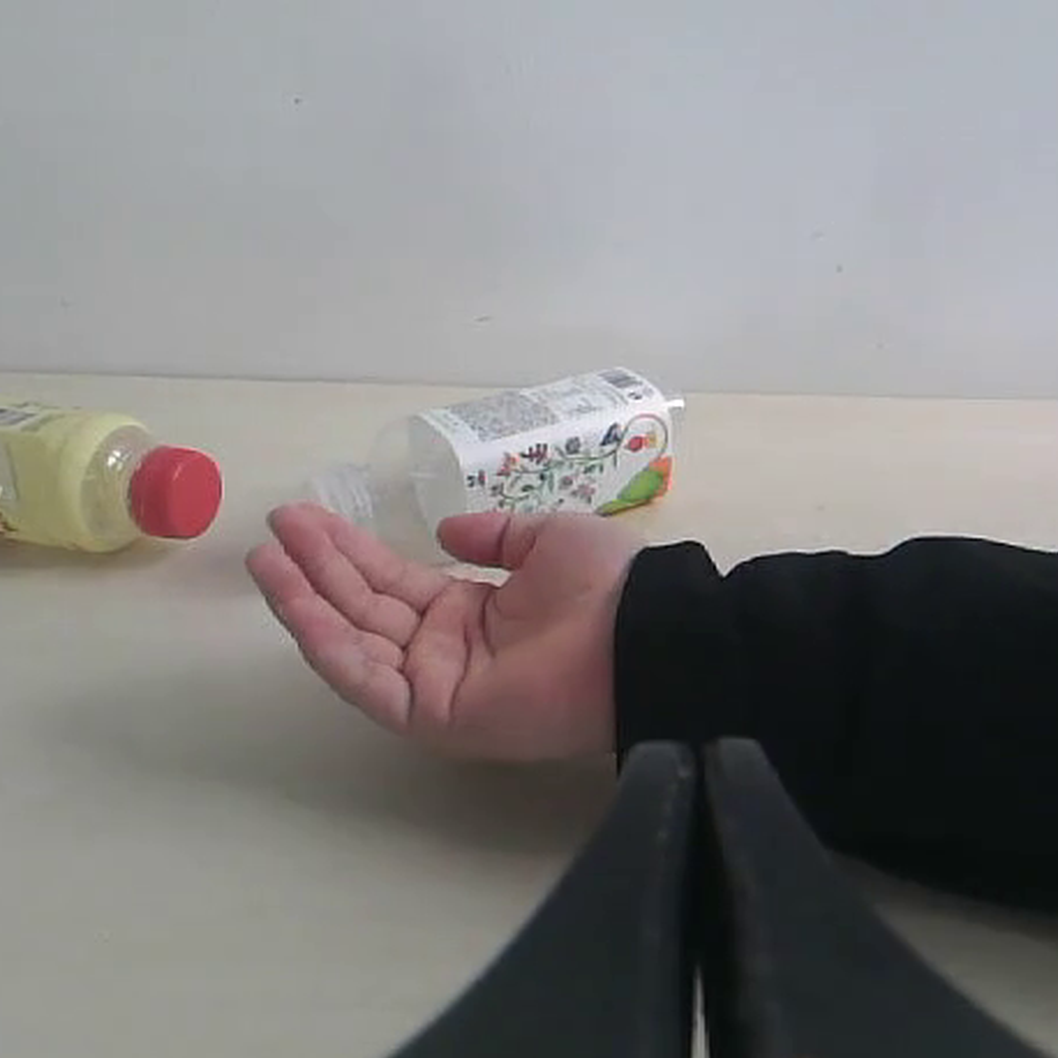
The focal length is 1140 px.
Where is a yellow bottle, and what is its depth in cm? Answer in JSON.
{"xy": [51, 477], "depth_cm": 47.1}
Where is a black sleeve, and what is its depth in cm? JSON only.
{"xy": [1033, 694], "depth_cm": 28.8}
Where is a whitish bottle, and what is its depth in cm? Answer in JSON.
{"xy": [525, 453], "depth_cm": 49.0}
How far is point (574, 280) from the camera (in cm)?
66.5
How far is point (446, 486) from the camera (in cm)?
48.2
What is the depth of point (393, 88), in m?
0.609
